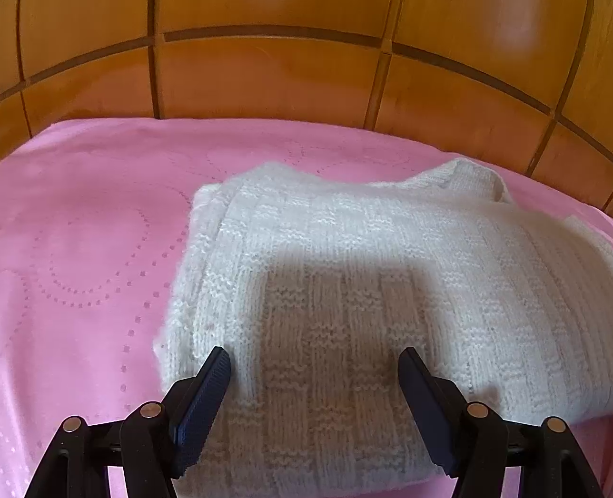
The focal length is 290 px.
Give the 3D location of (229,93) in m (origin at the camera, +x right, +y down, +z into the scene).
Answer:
(-0.138, -0.281, 0.466)

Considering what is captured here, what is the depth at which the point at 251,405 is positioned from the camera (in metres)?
0.113

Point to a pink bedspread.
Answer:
[53,270]

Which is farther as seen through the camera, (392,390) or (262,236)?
(262,236)

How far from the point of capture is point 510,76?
1.302 feet

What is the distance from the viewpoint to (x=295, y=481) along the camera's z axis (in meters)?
0.092

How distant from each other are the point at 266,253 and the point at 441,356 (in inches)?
4.51

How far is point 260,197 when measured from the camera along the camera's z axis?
220 mm

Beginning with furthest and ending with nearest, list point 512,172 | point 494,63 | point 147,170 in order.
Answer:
point 512,172
point 494,63
point 147,170

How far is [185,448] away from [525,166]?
759mm

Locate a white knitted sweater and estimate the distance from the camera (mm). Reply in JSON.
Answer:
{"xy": [362, 246], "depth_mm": 184}

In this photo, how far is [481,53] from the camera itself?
377mm

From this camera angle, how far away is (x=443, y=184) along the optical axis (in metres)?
0.300

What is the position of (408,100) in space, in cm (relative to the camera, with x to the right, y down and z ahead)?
(18.1, -27.6, 46.9)

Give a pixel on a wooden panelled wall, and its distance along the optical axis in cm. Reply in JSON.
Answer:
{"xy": [267, 71], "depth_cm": 43.9}

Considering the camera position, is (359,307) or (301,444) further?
(359,307)

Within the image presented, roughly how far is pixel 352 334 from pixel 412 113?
1.605 feet

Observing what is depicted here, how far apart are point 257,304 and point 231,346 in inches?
1.06

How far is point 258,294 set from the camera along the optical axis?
15.5cm

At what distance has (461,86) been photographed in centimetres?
43.4
